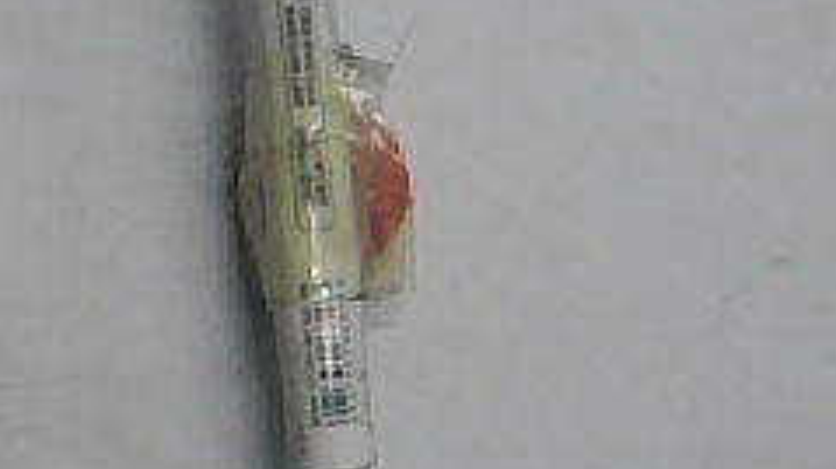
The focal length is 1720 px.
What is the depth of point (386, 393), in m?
0.307
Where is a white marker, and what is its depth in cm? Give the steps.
Position in the image: (299, 180)
Opposite edges: (243, 219), (362, 210)
Span in pixels = sqrt((362 - 243)^2 + (219 - 210)^2) = 119 px
Real span ≈ 2.1 cm
Distance = focal length * real span / span in pixels = 1720 * 2.1 / 119 = 30.4 cm
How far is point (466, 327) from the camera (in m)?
0.310
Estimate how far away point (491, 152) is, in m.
0.315
